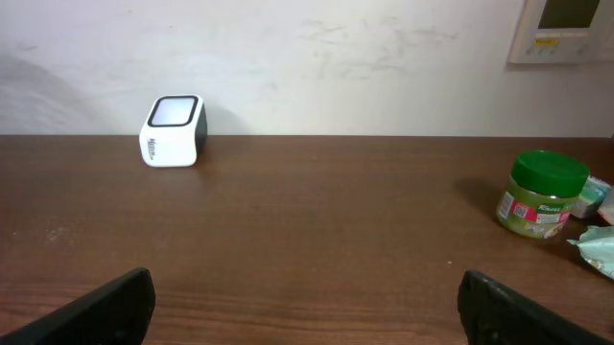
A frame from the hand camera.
[request] Left of the end effector or right of it, where's the green-lidded jar?
[reply] right
[request] What's the camera depth reading for the green-lidded jar in cm?
[reply] 32.8
